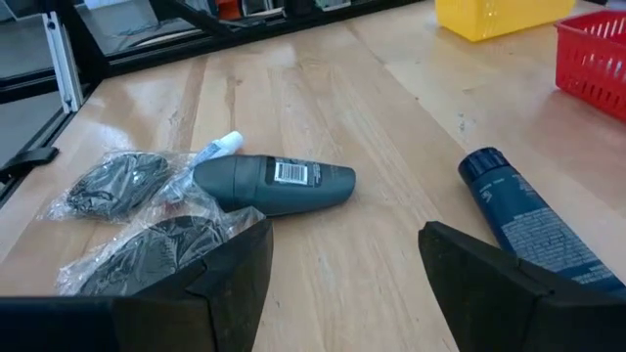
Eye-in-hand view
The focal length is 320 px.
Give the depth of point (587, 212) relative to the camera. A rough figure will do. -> Close to 19 cm.
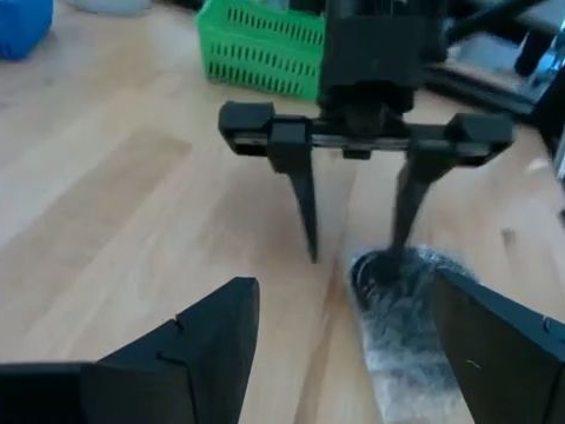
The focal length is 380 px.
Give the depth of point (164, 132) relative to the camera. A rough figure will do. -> Close to 33 cm.
